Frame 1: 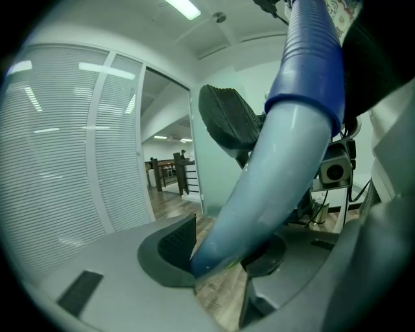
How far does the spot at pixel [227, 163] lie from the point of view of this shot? Approx. 1.39 meters.
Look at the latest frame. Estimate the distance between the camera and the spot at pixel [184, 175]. Approx. 2.74 meters.
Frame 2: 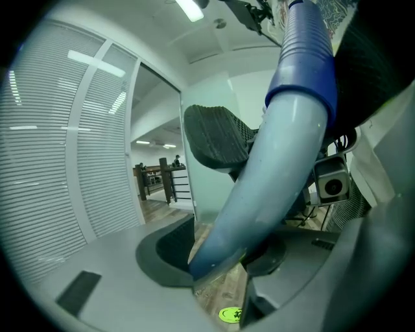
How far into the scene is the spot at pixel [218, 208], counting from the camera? Approx. 1.46 meters.
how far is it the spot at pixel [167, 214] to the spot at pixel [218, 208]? Approx. 1.31 meters.
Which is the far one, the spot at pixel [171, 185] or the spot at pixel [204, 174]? The spot at pixel [171, 185].
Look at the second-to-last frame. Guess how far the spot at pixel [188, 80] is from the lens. Approx. 1.47 meters.
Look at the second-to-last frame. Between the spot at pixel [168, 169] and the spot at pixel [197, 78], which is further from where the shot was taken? The spot at pixel [168, 169].
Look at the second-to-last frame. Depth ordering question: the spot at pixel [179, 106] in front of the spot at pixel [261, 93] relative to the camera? No.
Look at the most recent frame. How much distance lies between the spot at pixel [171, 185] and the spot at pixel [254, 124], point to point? Approx. 2.38 meters.
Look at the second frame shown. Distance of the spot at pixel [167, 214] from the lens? Approx. 2.00 meters.
